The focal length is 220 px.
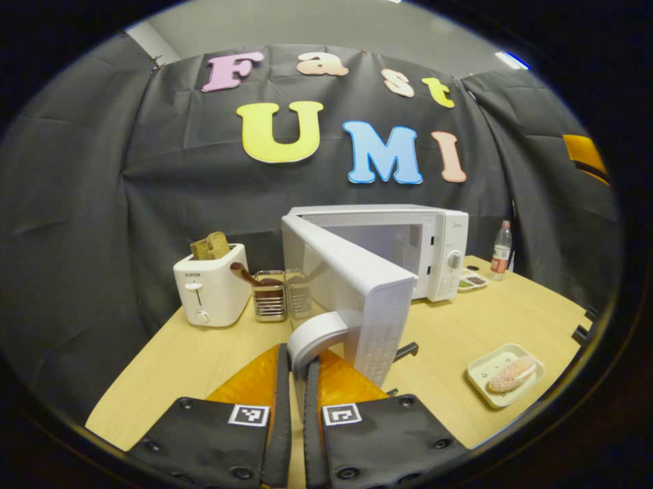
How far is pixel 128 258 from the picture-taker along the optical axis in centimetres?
55.1

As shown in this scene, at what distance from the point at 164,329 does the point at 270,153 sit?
750 mm

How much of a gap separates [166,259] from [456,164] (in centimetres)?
146.0

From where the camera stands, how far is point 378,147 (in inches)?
33.04

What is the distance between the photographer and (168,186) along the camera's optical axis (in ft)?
2.063

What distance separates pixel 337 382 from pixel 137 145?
103.6 centimetres

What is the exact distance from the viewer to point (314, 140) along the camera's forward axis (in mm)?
770

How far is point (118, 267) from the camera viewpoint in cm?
49.2

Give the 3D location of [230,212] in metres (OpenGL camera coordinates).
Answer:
(-0.349, 0.134, -0.730)

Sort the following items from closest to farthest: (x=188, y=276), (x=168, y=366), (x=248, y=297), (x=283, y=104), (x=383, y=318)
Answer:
(x=383, y=318)
(x=168, y=366)
(x=188, y=276)
(x=248, y=297)
(x=283, y=104)

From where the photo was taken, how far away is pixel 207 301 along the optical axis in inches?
16.06

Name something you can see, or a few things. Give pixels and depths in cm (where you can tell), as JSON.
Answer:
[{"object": "water bottle", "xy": [500, 250]}, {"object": "white toaster", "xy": [211, 288], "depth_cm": 40.5}, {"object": "white microwave", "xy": [405, 244], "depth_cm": 57.8}, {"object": "food", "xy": [511, 375]}, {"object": "pale plate", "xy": [483, 370]}, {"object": "small dish tray", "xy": [473, 280], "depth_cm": 62.4}]

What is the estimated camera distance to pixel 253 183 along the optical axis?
2.422 ft

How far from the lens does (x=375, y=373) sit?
0.415ft

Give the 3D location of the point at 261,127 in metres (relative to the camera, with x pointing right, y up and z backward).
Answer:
(-0.236, 0.527, -0.710)

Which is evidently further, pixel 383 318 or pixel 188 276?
pixel 188 276
